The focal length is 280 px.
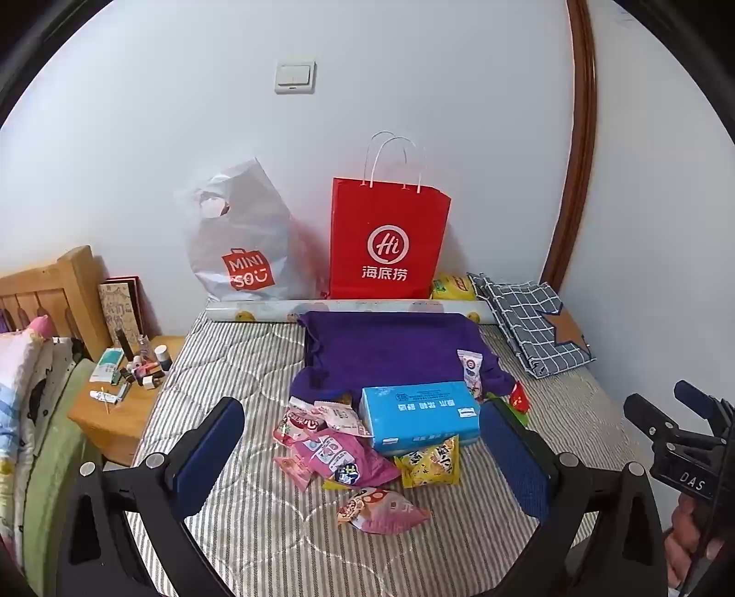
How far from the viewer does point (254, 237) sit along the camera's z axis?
1.510 feet

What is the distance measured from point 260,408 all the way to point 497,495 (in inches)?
13.92

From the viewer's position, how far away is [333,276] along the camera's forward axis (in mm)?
589

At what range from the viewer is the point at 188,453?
67 mm

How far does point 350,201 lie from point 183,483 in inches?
20.32

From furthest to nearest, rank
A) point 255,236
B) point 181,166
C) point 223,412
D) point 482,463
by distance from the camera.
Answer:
point 181,166
point 255,236
point 482,463
point 223,412

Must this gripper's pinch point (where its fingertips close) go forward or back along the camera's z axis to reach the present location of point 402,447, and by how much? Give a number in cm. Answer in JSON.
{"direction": "forward", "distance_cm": 18.5}

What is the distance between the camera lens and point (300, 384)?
382 mm

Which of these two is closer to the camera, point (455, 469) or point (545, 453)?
point (545, 453)

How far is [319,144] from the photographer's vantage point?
53.4cm

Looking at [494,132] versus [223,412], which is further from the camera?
[494,132]

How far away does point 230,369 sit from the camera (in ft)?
1.433

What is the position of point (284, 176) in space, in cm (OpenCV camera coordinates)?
(-17.7, -32.3, 56.3)

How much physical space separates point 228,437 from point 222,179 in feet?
1.368

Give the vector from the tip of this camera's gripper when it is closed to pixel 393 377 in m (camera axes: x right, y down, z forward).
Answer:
(0.052, 0.061, 0.328)

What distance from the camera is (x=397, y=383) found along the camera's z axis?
0.449m

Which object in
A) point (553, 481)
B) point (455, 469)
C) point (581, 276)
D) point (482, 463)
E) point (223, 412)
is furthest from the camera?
point (581, 276)

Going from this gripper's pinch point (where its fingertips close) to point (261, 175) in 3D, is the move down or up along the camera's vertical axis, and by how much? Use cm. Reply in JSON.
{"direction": "up", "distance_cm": 28.5}

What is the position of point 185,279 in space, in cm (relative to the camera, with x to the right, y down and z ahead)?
(-48.3, -10.7, 65.7)

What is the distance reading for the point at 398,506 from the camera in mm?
237

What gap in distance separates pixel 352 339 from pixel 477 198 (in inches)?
19.12

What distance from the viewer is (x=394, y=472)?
0.290 metres

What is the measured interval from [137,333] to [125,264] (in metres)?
0.209

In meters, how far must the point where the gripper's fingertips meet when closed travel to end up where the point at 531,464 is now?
0.083

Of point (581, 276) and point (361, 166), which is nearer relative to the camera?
point (361, 166)

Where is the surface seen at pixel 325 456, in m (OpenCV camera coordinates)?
(-0.040, 0.146, 0.273)

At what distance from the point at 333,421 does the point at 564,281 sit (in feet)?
2.710
